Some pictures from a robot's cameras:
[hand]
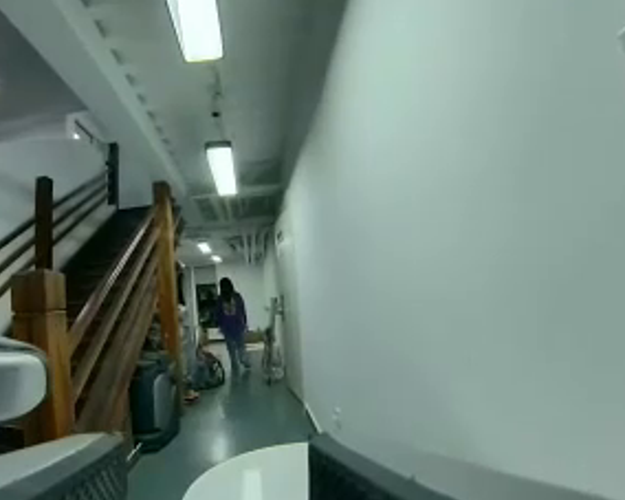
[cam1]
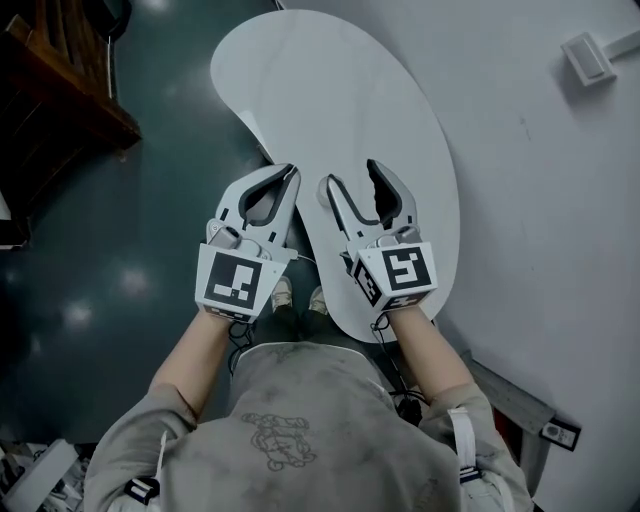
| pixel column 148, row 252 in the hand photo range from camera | 247.2 cm |
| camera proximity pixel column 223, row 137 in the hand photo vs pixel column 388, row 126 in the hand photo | pixel column 388, row 126 in the hand photo |
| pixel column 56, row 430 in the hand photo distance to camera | 83.2 cm |
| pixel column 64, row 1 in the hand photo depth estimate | 98.8 cm |
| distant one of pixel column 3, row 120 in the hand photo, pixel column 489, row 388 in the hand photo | pixel column 3, row 120 in the hand photo |
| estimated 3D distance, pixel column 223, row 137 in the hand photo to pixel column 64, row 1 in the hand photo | 192.1 cm |
